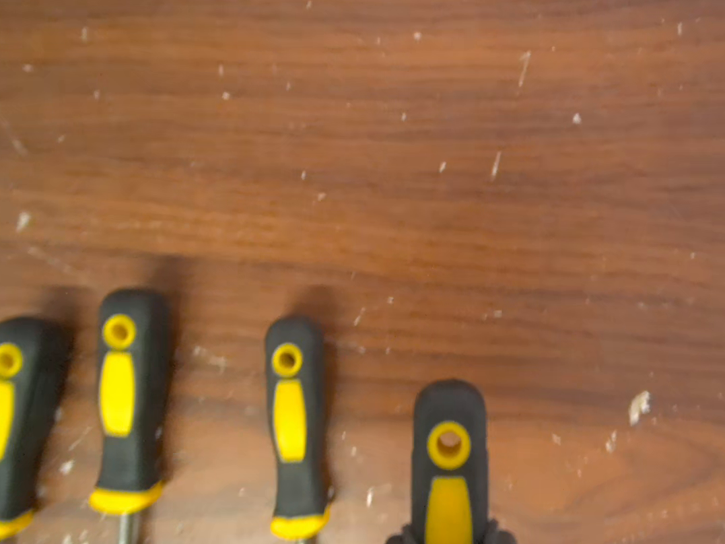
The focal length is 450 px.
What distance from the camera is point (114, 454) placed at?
0.464 ft

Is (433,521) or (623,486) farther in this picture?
(623,486)

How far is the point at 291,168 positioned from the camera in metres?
0.159

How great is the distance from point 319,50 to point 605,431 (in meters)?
0.155

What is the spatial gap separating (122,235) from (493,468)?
5.60 inches

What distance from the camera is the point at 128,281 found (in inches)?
6.30

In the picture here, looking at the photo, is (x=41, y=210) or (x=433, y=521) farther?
(x=41, y=210)

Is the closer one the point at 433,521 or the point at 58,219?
the point at 433,521

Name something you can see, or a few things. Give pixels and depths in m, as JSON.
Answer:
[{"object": "seventh file", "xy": [450, 457], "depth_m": 0.076}]

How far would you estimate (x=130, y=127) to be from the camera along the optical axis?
0.164 m

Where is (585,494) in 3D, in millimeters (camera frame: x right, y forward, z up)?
(76, 142, -71)

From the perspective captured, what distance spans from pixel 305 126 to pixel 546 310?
3.94 inches

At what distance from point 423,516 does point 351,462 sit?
77mm

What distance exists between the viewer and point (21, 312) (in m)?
0.162

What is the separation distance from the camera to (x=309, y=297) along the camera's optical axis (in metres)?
0.155

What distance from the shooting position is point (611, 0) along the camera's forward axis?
15.4cm

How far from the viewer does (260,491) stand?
150mm

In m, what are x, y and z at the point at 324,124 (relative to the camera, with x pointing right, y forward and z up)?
(-0.011, 0.159, 0.045)
